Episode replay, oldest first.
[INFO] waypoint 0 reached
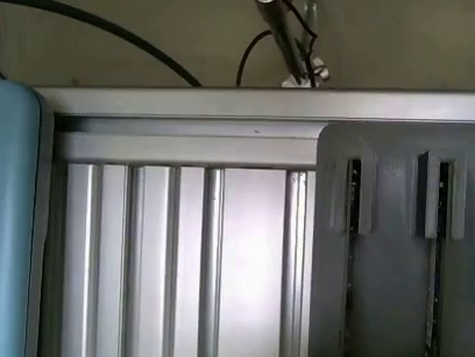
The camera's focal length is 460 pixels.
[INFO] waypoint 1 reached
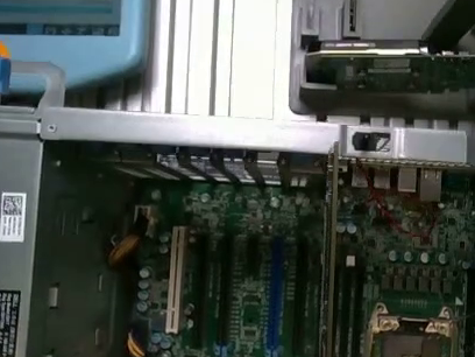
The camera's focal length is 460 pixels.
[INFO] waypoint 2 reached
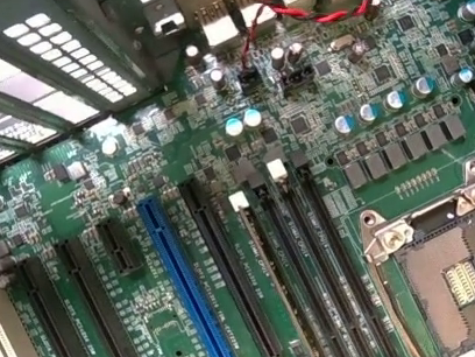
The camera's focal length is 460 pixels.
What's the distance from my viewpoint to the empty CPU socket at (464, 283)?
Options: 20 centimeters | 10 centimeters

20 centimeters

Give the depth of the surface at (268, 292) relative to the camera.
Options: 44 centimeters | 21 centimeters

21 centimeters

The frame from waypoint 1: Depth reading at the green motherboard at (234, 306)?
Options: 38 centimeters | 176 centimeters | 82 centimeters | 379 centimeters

38 centimeters

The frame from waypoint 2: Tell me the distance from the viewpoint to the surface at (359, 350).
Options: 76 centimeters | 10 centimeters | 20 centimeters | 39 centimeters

20 centimeters

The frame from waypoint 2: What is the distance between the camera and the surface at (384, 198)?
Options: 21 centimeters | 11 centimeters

21 centimeters

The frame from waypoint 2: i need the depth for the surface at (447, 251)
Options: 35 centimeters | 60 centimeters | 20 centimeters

20 centimeters

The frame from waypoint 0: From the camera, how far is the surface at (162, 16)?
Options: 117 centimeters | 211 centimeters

117 centimeters

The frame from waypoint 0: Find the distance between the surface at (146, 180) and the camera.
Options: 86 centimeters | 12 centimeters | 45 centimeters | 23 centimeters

23 centimeters

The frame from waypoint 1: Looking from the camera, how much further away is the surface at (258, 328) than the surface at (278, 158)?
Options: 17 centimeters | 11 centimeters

11 centimeters

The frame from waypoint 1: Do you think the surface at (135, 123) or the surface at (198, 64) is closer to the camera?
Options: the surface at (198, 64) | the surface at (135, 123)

the surface at (135, 123)

